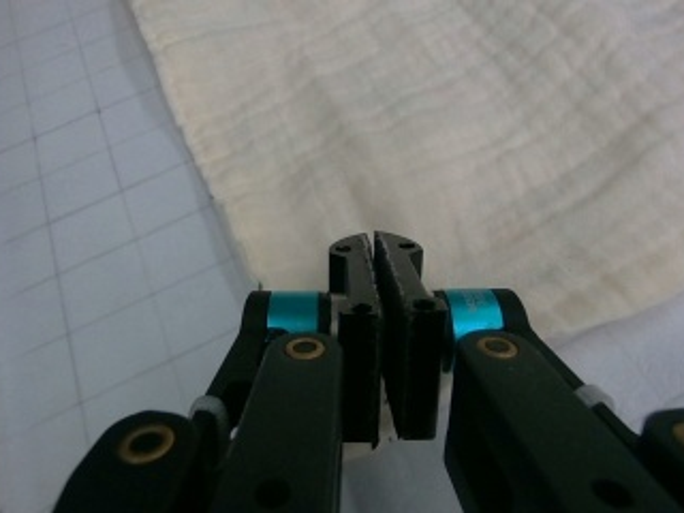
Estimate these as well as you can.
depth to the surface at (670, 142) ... 129mm
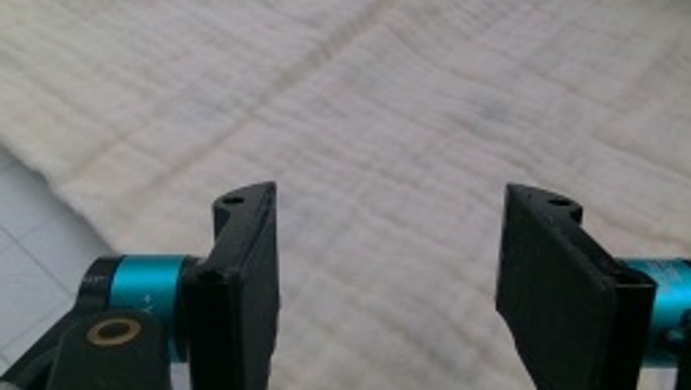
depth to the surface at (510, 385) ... 145mm
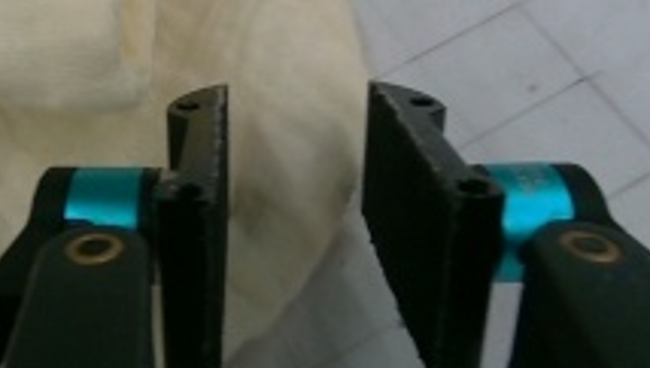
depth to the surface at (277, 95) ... 101mm
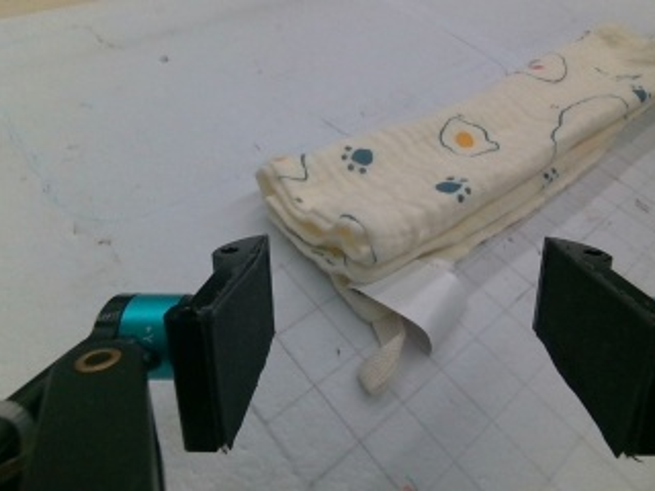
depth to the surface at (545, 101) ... 238mm
